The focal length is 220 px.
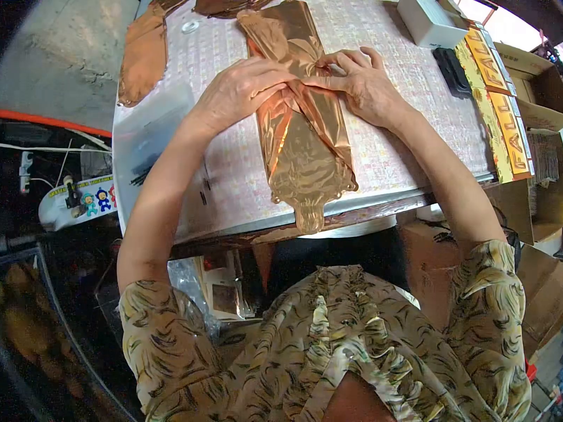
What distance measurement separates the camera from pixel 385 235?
861 mm

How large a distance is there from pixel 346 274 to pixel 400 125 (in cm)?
28.5

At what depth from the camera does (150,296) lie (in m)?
0.199

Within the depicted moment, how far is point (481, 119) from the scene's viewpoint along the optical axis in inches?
9.54

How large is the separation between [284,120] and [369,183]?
6.26 inches

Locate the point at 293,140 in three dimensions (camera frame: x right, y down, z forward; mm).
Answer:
(17, -104, 310)

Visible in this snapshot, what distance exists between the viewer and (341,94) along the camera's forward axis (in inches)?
11.67

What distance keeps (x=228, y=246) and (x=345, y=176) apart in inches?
8.22

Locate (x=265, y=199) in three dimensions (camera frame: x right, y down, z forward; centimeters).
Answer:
(-2.3, -1.6, 32.2)

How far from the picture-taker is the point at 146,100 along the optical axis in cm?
34.8

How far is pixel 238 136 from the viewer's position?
1.070ft

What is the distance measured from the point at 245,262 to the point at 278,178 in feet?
1.767

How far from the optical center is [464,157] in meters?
0.260

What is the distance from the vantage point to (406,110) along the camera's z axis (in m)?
0.235

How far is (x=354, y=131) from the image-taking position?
29.7cm

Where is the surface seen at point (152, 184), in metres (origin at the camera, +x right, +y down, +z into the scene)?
(-0.165, -0.034, 0.241)

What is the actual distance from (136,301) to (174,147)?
194 mm

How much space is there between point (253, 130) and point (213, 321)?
0.813 m
